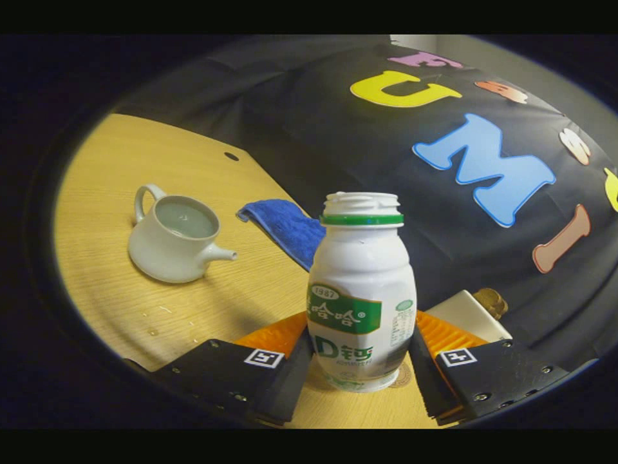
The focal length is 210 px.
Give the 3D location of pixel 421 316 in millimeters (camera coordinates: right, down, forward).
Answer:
(70, 60, 110)

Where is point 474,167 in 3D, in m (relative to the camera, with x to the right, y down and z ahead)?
(0.431, -0.217, 0.421)

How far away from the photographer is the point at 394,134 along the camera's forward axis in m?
0.52

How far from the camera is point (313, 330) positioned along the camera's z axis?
0.331 ft

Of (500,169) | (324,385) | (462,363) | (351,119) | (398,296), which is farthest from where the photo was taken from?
(351,119)

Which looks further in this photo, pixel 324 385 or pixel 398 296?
pixel 324 385

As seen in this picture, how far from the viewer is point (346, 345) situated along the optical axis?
0.290 feet

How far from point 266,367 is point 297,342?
0.03 m

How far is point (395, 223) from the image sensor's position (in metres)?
0.09

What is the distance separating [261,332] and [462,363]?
4.06 inches

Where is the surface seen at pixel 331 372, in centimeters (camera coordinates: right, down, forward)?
(1.0, 9.5, 10.0)

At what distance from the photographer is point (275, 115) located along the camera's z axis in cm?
70.4

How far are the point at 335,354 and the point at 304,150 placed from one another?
0.70m

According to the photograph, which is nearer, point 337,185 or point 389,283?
point 389,283

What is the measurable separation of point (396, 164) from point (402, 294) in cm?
54.6

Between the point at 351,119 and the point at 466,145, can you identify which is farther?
the point at 351,119

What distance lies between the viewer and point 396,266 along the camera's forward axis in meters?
0.09

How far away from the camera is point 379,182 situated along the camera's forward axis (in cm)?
55.5

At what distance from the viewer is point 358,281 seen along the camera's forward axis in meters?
0.08

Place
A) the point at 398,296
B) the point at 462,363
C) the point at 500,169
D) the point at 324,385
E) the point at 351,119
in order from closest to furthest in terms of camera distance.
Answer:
the point at 462,363 < the point at 398,296 < the point at 324,385 < the point at 500,169 < the point at 351,119

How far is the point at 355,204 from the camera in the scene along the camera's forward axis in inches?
3.53

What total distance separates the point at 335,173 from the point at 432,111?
15.06 inches

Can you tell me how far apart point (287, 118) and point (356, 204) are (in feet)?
2.58
